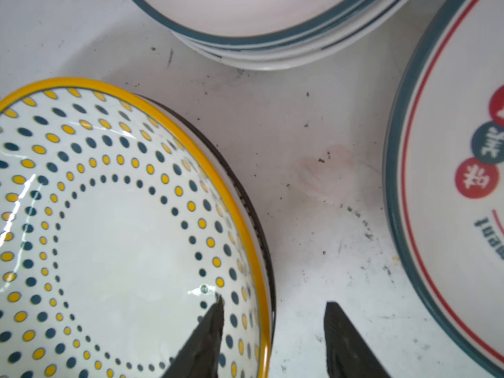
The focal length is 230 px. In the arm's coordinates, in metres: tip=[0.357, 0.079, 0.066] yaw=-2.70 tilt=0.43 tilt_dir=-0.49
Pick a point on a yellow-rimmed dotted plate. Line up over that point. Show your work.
Yellow-rimmed dotted plate: pixel (103, 235)
Spot straight below the gripper: (271, 316)
Gap right in the image ≈ -0.130 m
Gap up in the image ≈ 0.010 m
Image right, in the arm's axes = (cos(yaw), sin(yaw)) = (cos(-2.70), sin(-2.70)) = (-0.904, -0.427)
Image up, in the arm's axes = (-sin(yaw), cos(yaw)) = (0.427, -0.904)
Move = gap right * image right + gap up * image up = -0.130 * (-0.904, -0.427) + 0.010 * (0.427, -0.904) = (0.122, 0.046) m
Goal = tip + move = (0.357, 0.079) + (0.122, 0.046) = (0.479, 0.125) m
Length of the move = sqrt(0.122^2 + 0.046^2) = 0.130 m
Lined up before moving (within 0.02 m)? 0.130 >= 0.02, so no
